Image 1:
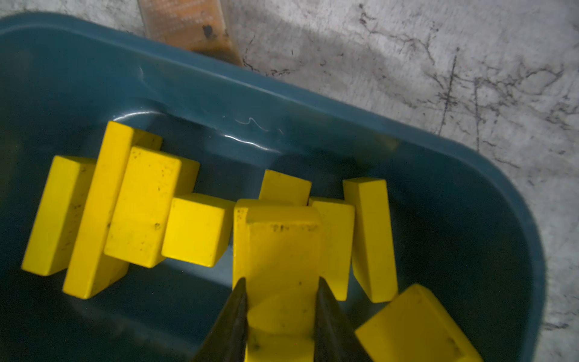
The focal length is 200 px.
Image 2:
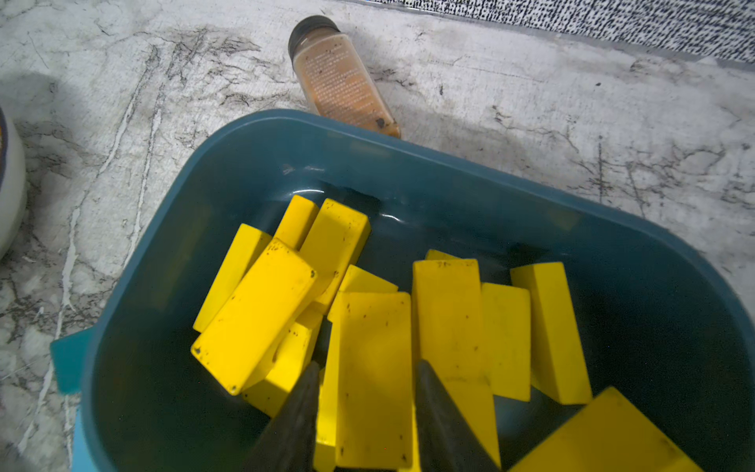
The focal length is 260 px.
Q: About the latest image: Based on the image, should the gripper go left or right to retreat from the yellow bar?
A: right
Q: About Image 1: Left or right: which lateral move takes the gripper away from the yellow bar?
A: left
